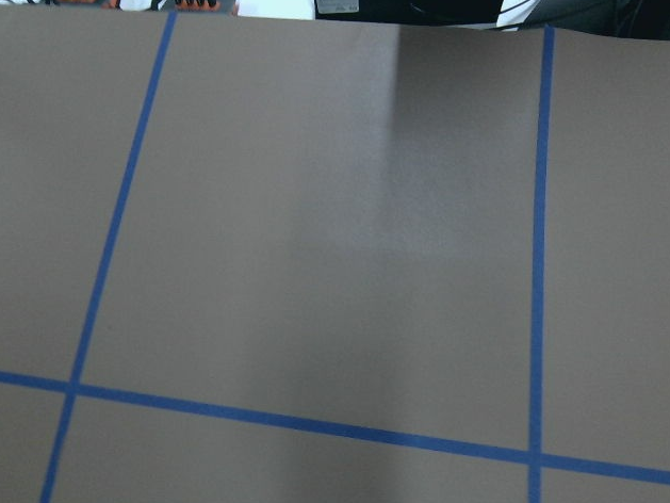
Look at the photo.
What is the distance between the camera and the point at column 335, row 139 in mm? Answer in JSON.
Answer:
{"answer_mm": 487}
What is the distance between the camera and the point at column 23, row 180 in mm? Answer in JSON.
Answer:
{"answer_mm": 506}
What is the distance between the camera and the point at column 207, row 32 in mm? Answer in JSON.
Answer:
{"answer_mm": 534}
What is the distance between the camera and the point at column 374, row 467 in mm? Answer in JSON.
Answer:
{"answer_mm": 404}
